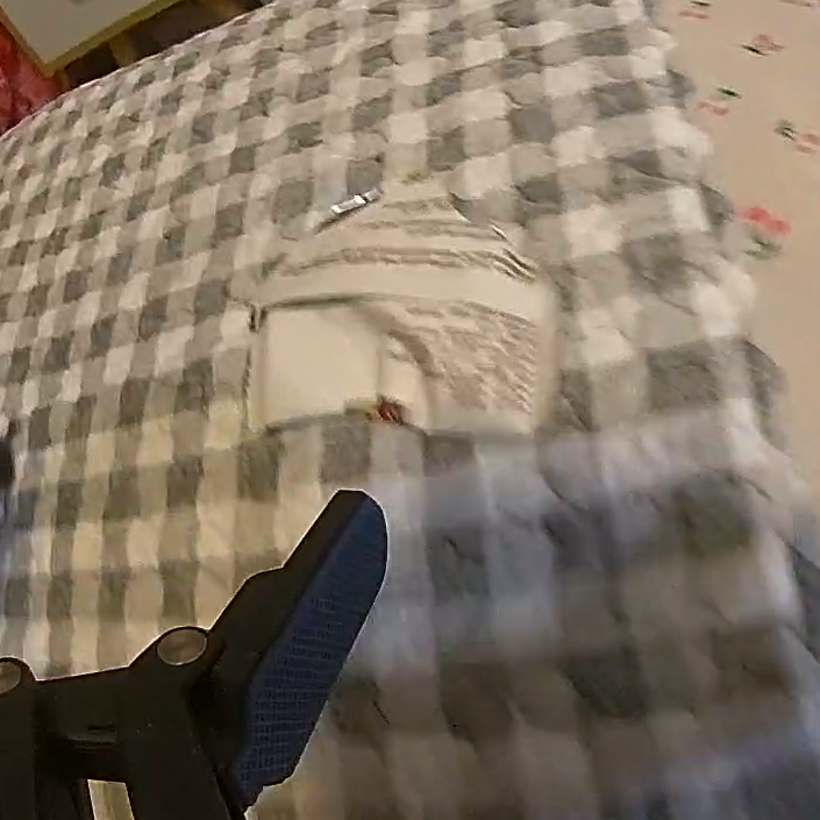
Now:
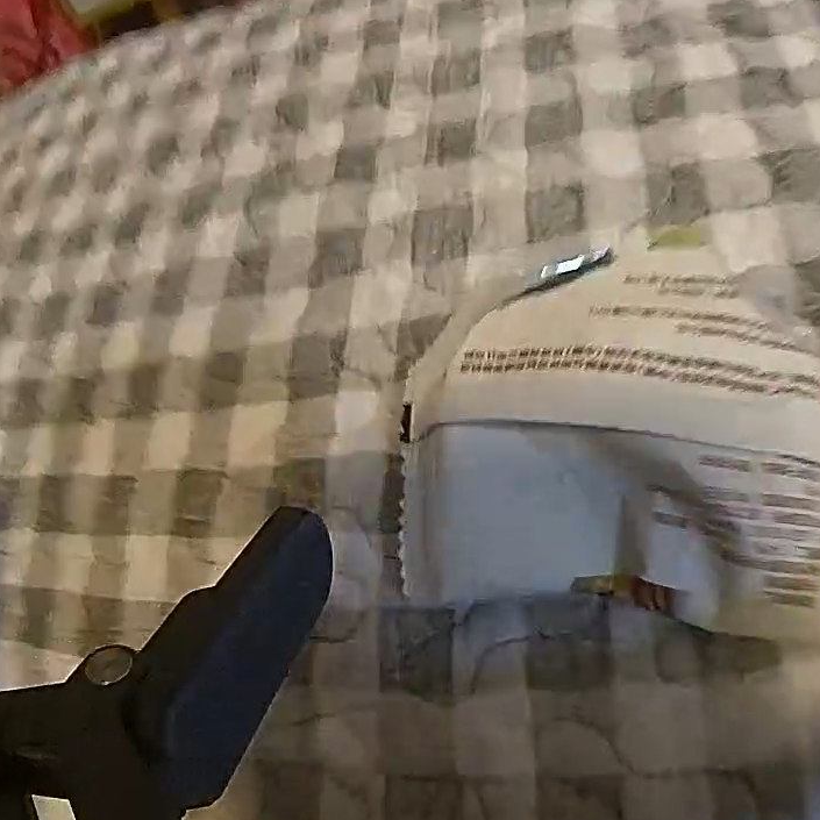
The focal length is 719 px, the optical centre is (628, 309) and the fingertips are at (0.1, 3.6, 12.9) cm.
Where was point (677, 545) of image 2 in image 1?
[402, 372]
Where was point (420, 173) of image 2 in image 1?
[283, 161]
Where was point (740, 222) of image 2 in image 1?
[483, 164]
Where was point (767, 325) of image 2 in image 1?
[470, 223]
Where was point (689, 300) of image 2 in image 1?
[421, 214]
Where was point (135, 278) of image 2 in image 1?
[95, 263]
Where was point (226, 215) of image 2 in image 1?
[157, 209]
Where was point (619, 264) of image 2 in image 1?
[384, 198]
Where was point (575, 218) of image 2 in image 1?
[377, 177]
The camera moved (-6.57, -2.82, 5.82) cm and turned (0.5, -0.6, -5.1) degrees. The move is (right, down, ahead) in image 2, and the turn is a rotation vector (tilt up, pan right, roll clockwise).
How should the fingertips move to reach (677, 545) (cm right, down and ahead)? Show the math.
Same point in image 1: (402, 372)
Lens distortion: small
Corrected for the turn = (402, 372) rotated by (-0.5, 0.6, 5.1) degrees = (405, 358)
Parallax in x = 405 - 677 = -272 px
Pixels from centre = 405 - 628 = -223 px
Depth = (focal length · move right - pixels from centre · move ahead) / parallax = (719 · (-6.57) - (-223) · 5.82) / (-272) = (-4723.83 - (-1297.86)) / (-272) = -3425.97 / (-272) = 12.6 cm
Right of the camera ≈ 0.9 cm
Down from the camera ≈ 4.3 cm
Offset = (right, down, depth) - fingertips = (0.9, 4.3, 12.6) - (0.1, 3.6, 12.9) = (0.8, 0.7, -0.3) cm
Is that point where the fingertips would close? yes
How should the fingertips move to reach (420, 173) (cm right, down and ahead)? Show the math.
Same point in image 1: (283, 161)
Lens distortion: too large to triangulate
Depth ≈ 19.2 cm
Right of the camera ≈ -5.8 cm
Down from the camera ≈ -3.8 cm
Offset = (right, down, depth) - fingertips = (-5.8, -3.8, 19.2) - (0.1, 3.6, 12.9) = (-5.9, -7.4, 6.3) cm
Is that point where the fingertips would close? no
